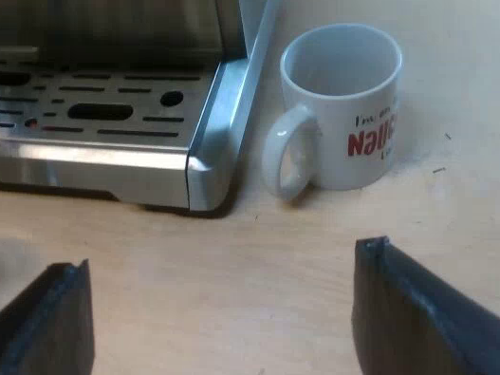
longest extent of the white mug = 12.3 cm
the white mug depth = 38.2 cm
